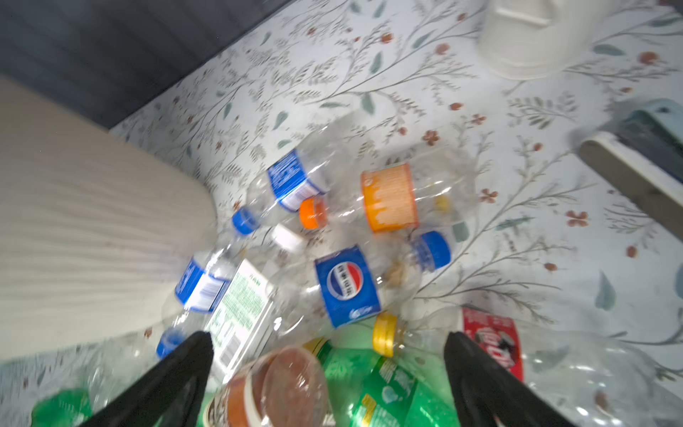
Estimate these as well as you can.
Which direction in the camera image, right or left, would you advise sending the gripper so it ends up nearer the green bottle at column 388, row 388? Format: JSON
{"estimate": "right"}

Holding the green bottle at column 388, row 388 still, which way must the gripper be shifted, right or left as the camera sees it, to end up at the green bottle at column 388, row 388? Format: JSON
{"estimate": "right"}

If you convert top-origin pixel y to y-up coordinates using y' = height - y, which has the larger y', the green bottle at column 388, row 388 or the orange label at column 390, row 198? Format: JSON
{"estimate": "the orange label"}

